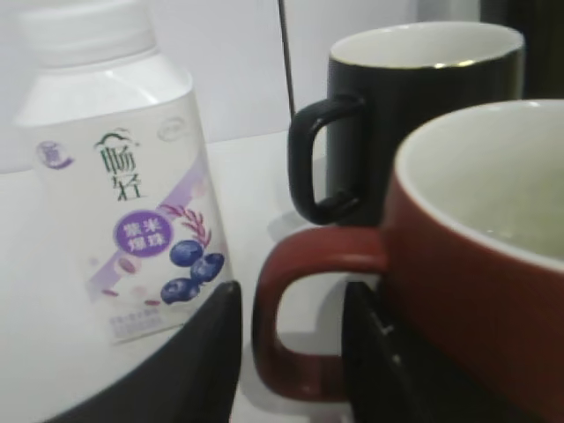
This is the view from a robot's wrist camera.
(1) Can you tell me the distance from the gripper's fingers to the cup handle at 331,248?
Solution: about 33 mm
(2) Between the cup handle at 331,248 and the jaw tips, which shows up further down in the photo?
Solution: the jaw tips
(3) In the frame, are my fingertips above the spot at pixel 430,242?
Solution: no
